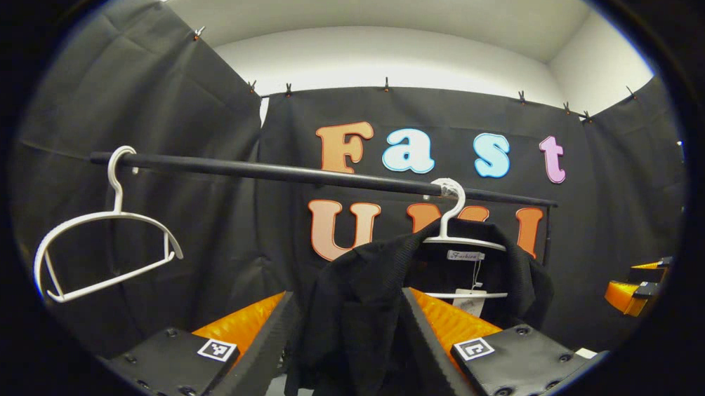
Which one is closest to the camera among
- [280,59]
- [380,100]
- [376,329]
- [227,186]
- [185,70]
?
[376,329]

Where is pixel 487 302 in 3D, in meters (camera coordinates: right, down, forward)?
(0.193, 0.171, 0.245)

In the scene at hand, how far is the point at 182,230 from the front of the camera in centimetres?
58.8

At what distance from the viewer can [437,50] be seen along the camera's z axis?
1.211 meters

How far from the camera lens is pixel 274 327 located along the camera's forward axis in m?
0.096

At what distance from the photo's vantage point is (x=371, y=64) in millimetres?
1293

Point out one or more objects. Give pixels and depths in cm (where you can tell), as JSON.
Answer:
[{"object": "empty white hanger", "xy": [109, 244]}, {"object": "black rail", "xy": [264, 171], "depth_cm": 22.4}, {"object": "black garment", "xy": [359, 272], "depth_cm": 31.1}]

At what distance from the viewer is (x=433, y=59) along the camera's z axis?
4.037 ft

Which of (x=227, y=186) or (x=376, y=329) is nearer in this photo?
(x=376, y=329)

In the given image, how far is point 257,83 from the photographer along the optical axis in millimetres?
1043

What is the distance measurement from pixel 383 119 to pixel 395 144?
0.512 ft

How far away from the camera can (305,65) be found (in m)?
1.407

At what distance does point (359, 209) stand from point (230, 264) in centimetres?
60.8

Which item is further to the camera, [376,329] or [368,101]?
[368,101]

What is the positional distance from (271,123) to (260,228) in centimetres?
61.5

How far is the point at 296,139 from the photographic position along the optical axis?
1.037 meters

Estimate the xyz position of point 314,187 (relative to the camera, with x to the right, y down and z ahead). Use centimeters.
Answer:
(-16.6, -5.1, 95.9)

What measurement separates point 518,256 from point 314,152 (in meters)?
0.928
